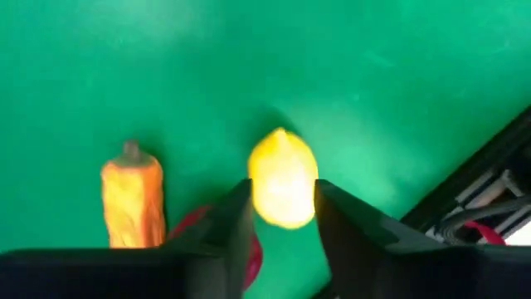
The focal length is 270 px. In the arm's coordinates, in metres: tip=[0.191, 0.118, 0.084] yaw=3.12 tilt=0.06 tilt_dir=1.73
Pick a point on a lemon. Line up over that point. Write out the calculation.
Lemon: pixel (283, 187)
Going straight down, the gripper lands at: (280, 138)
Offset right in the image ≈ 0.002 m
Offset up in the image ≈ -0.026 m
Image right, in the arm's axes = (cos(yaw), sin(yaw)) = (cos(3.12), sin(3.12)) = (-1.000, 0.022)
Image up, in the arm's axes = (-sin(yaw), cos(yaw)) = (-0.022, -1.000)
Move = offset right · image right + offset up · image up = 0.002 · (-1.000, 0.022) + (-0.026) · (-0.022, -1.000) = (-0.001, 0.026) m
Goal = tip + move = (0.191, 0.118) + (-0.001, 0.026) = (0.190, 0.144) m
Distance to move = √((-0.001)² + 0.026²) = 0.026 m
Lined up already (within 0.02 m)? 0.026 ≥ 0.02, so no
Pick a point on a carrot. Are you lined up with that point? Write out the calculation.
Carrot: pixel (131, 203)
Going straight down, the gripper lands at: (280, 138)
Offset right in the image ≈ -0.096 m
Offset up in the image ≈ -0.042 m
Image right, in the arm's axes = (cos(yaw), sin(yaw)) = (cos(3.12), sin(3.12)) = (-1.000, 0.022)
Image up, in the arm's axes = (-sin(yaw), cos(yaw)) = (-0.022, -1.000)
Move = offset right · image right + offset up · image up = -0.096 · (-1.000, 0.022) + (-0.042) · (-0.022, -1.000) = (0.097, 0.040) m
Goal = tip + move = (0.191, 0.118) + (0.097, 0.040) = (0.288, 0.158) m
Distance to move = √(0.097² + 0.040²) = 0.105 m
Lined up (within 0.02 m)? 0.105 ≥ 0.02, so no
